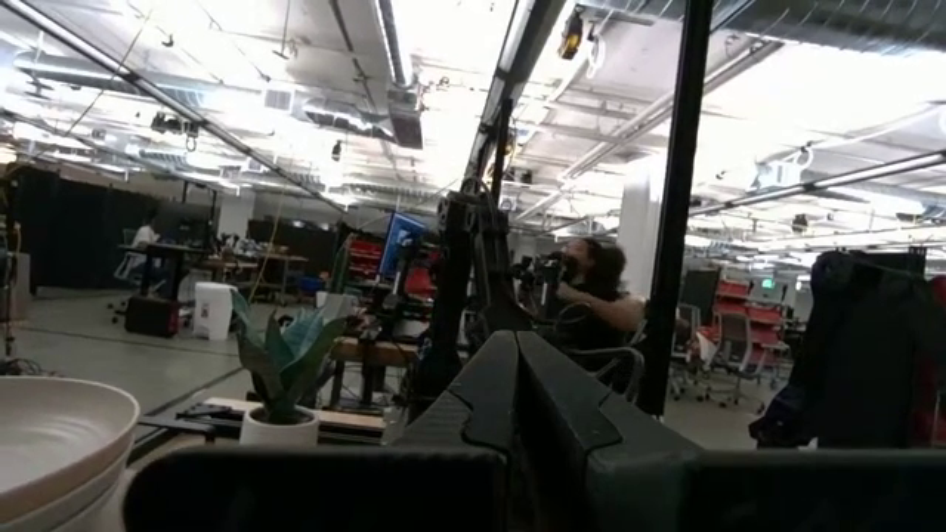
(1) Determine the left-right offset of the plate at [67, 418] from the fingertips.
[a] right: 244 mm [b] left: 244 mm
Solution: b
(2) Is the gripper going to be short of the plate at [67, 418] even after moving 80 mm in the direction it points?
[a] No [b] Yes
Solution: b
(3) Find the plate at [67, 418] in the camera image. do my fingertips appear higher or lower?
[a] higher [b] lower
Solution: a
